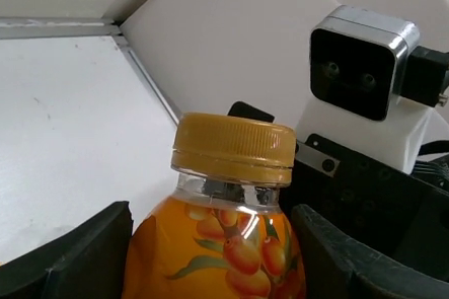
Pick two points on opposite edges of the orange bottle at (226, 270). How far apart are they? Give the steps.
True span ≈ 5.5 cm
Edges: (128, 253), (304, 284)
Span in the image = √((304 − 128)² + (284 − 253)²) = 179 px
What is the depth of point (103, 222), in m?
0.12
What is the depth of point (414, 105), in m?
0.18
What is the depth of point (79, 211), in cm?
59.2
